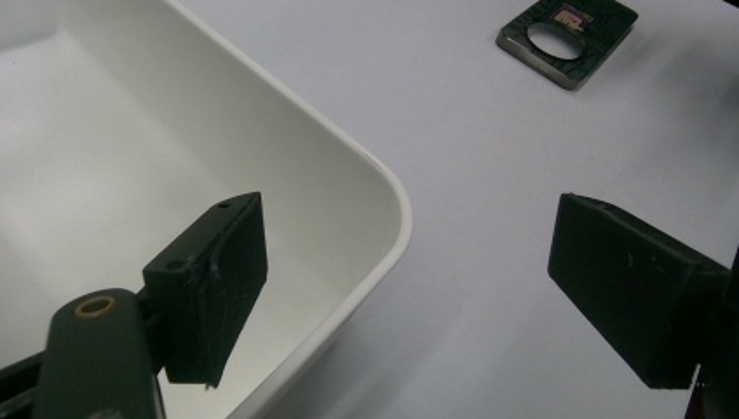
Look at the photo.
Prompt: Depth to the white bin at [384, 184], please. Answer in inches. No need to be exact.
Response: approximately 4 in

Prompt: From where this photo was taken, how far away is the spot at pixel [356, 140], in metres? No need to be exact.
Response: approximately 0.24 m

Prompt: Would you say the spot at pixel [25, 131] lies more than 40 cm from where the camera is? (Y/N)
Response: N

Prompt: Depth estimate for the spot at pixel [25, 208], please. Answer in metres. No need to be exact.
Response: approximately 0.18 m

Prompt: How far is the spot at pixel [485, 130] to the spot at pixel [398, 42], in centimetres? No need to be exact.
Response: approximately 10 cm

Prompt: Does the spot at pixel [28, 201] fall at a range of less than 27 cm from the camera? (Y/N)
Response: Y

